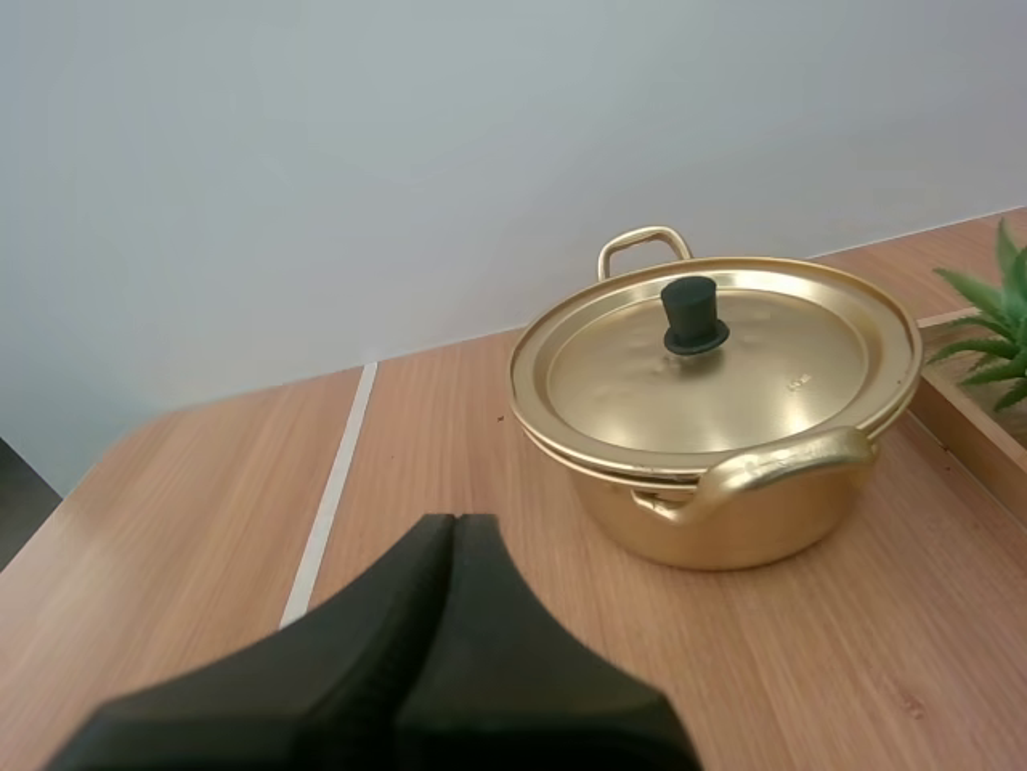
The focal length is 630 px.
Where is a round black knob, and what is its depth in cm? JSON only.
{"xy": [697, 330], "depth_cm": 25.9}
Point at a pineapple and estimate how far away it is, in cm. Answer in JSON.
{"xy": [1000, 305], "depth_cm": 26.4}
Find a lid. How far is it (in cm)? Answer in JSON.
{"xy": [636, 381], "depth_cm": 25.9}
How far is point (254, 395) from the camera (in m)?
0.51
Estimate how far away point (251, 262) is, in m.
0.45
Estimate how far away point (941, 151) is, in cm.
42.9
